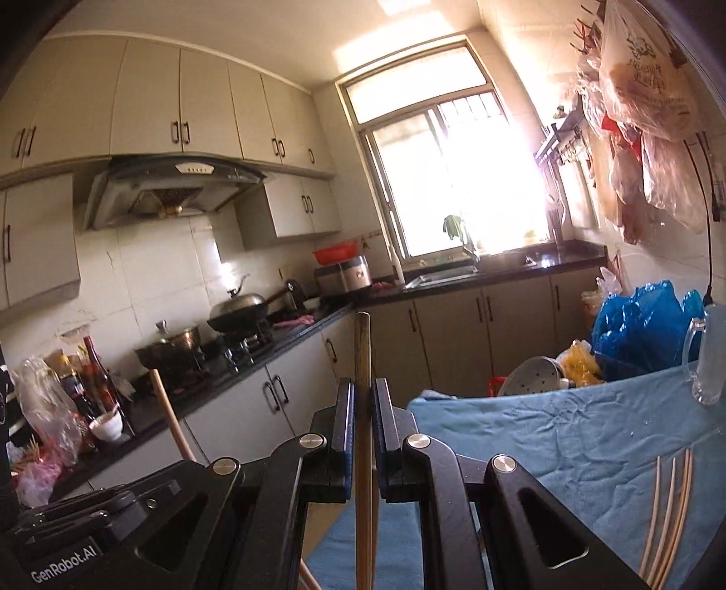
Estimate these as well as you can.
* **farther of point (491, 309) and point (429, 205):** Point (429, 205).
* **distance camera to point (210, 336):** 4.4 ft.
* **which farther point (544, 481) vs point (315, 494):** Point (544, 481).
